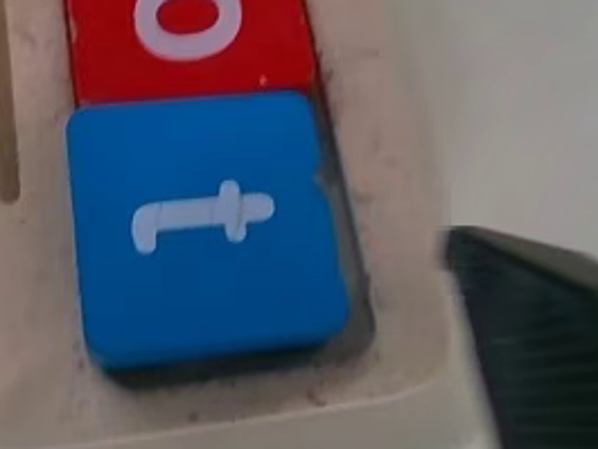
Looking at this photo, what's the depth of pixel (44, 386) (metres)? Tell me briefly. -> About 0.11 meters from the camera.
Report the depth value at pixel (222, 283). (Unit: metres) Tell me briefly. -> About 0.10 meters from the camera.
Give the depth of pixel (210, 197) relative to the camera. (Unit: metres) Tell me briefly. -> 0.11 meters from the camera.
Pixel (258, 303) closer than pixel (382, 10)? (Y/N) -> Y
